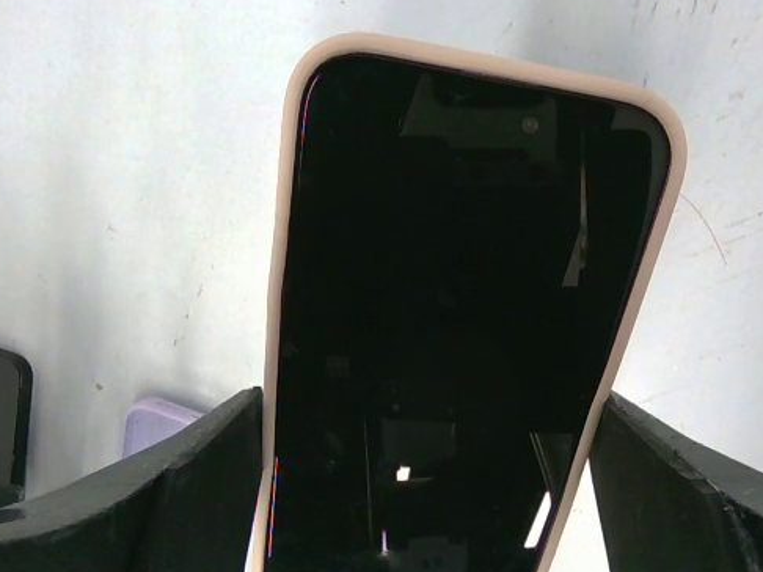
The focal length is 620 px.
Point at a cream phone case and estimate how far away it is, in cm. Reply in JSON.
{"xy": [421, 52], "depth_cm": 11.0}
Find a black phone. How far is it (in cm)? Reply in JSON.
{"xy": [478, 201], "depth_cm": 11.9}
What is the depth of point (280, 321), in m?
0.13
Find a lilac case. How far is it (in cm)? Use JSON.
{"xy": [156, 420], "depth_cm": 32.3}
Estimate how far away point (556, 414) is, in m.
0.14
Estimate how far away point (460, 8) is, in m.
0.26
